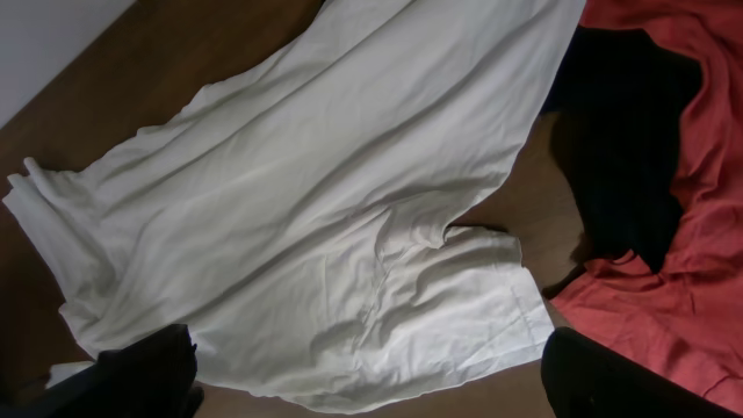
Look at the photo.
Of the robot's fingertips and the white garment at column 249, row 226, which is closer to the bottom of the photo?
The robot's fingertips.
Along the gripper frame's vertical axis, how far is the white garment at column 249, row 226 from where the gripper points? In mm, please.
Down: 121 mm.
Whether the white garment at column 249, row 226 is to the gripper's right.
No.
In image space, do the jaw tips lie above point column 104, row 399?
Yes.
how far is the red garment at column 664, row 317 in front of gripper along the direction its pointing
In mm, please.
170 mm.
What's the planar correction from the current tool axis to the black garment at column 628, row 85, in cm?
Right: 20.1 cm, up: 3.7 cm.
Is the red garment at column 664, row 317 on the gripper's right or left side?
Right.
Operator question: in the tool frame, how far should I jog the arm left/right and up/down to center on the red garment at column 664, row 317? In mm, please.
Right: 241 mm, down: 137 mm.
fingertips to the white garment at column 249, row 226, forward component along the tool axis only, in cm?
29.7 cm.
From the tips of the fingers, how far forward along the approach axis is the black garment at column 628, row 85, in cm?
23.3 cm.
